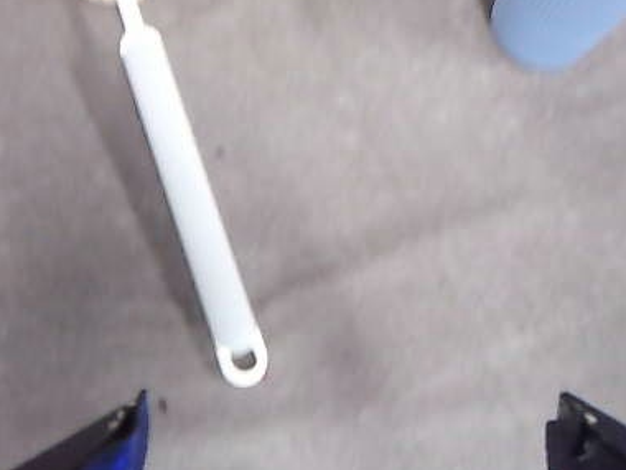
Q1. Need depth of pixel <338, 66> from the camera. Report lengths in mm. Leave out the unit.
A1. 387

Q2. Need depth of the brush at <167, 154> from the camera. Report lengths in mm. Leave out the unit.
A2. 329

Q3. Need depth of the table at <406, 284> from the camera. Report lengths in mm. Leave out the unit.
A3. 343

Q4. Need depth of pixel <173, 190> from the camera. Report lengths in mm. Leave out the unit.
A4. 326

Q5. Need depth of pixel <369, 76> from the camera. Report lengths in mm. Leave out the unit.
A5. 388

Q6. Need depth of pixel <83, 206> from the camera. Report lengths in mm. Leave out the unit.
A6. 334

